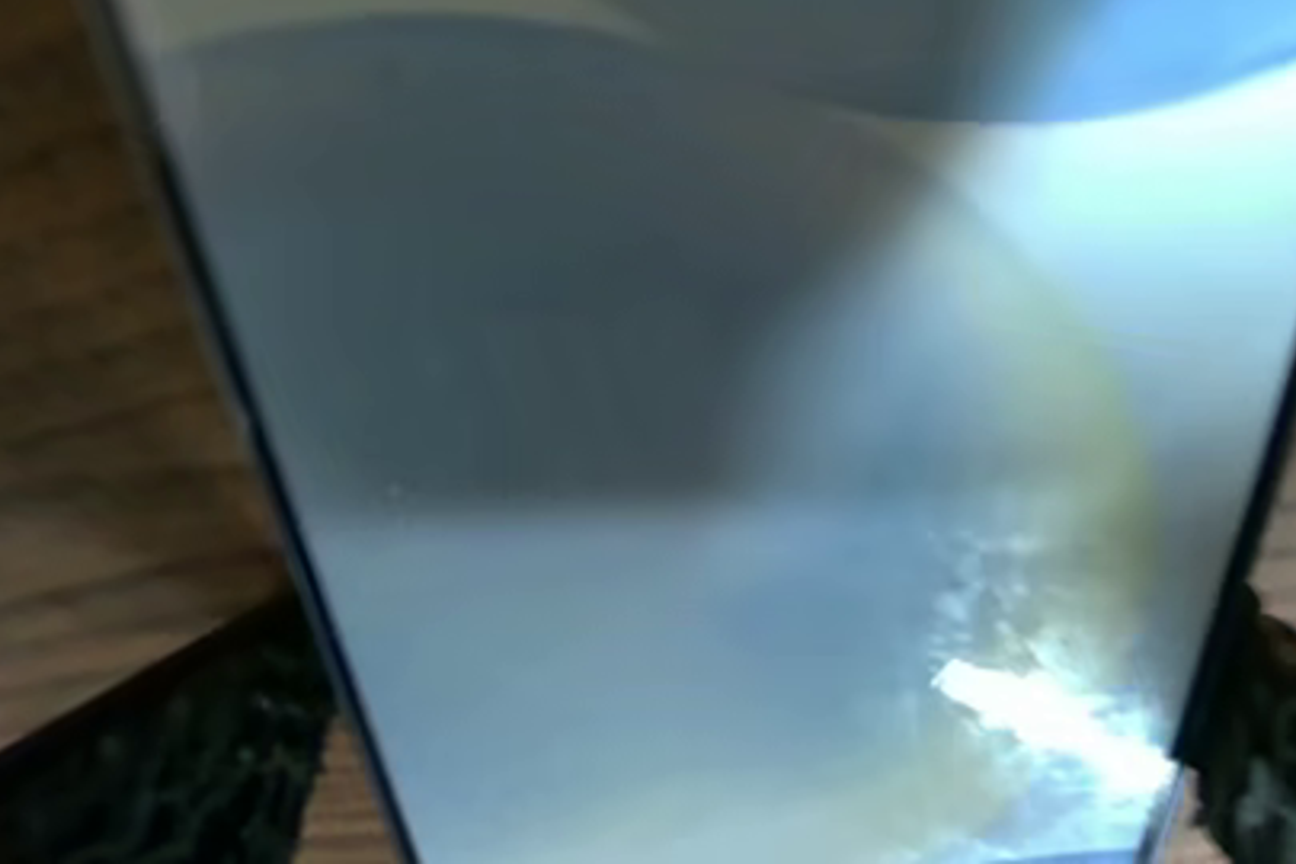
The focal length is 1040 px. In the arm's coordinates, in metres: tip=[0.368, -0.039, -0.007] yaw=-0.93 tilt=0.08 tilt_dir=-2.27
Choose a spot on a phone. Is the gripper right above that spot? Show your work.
Phone: pixel (763, 78)
Going straight down, the gripper lands at: (766, 658)
Gap right in the image: about -0.001 m
Gap up in the image: about 0.058 m
Image right, in the arm's axes = (cos(yaw), sin(yaw)) = (cos(-0.93), sin(-0.93)) = (0.598, -0.802)
Image up, in the arm's axes = (-sin(yaw), cos(yaw)) = (0.802, 0.598)
Move = gap right * image right + gap up * image up = -0.001 * (0.598, -0.802) + 0.058 * (0.802, 0.598) = (0.046, 0.035) m
Target = tip + move = (0.368, -0.039) + (0.046, 0.035) = (0.414, -0.004) m
Distance to move = sqrt(0.046^2 + 0.035^2) = 0.058 m
Lined up (within 0.02 m)? 0.058 >= 0.02, so no
